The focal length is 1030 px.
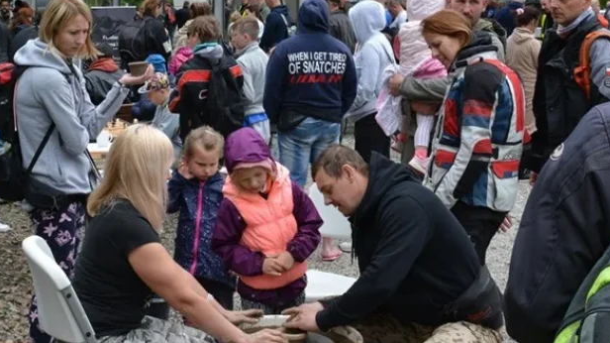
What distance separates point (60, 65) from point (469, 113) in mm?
2076

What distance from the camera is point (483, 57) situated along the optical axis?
17.1 feet

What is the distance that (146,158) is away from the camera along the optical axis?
409cm

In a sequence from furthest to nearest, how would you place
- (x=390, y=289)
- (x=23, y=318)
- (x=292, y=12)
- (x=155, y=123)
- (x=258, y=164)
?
(x=292, y=12), (x=155, y=123), (x=23, y=318), (x=258, y=164), (x=390, y=289)

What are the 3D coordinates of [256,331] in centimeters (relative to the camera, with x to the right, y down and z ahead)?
(-20, 67, 430)

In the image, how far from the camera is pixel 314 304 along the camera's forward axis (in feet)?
14.2

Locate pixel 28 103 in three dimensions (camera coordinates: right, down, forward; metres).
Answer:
(-1.40, -0.34, 5.20)

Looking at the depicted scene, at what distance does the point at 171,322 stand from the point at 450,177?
5.36 ft

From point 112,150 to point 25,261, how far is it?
14.2 feet

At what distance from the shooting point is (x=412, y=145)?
8.20 metres

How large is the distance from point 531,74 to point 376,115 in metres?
2.29

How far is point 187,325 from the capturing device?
15.3ft

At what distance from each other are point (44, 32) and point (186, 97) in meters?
2.41

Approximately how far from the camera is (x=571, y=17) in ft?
18.2

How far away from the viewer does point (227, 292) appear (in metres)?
5.45

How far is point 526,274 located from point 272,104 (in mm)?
5797

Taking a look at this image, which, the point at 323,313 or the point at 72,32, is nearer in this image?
the point at 323,313

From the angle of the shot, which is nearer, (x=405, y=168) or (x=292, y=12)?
(x=405, y=168)

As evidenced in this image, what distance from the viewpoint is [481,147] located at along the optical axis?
16.8 ft

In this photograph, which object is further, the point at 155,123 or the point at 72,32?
the point at 155,123

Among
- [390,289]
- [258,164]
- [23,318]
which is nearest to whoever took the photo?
[390,289]

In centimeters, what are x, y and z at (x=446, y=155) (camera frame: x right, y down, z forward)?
(72, -8, 529)

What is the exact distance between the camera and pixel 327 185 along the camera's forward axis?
14.0 feet
